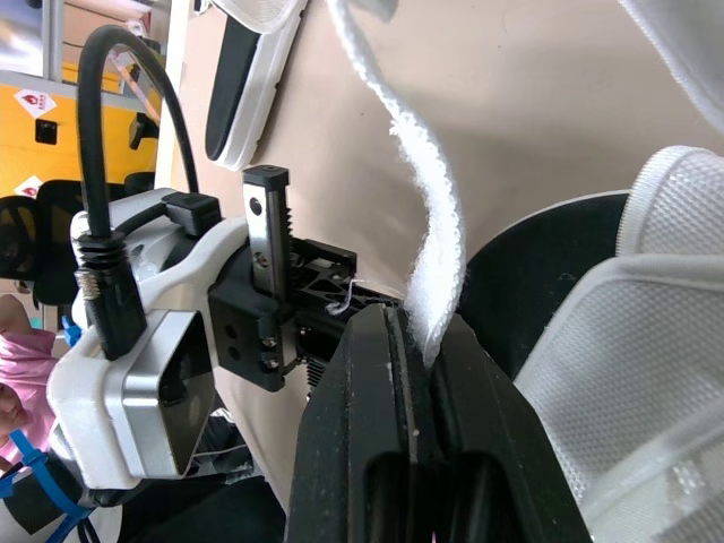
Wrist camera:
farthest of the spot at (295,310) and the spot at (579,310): the spot at (295,310)
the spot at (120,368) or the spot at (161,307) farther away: the spot at (161,307)
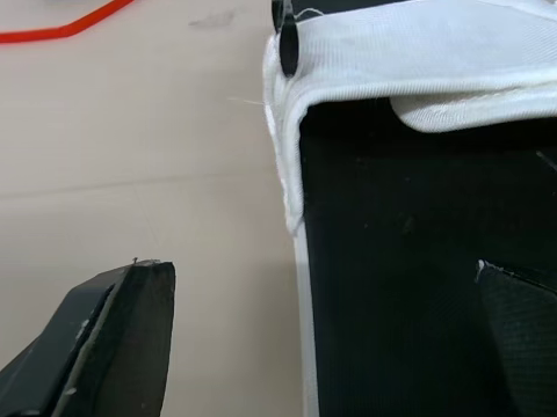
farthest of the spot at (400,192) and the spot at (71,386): the spot at (400,192)
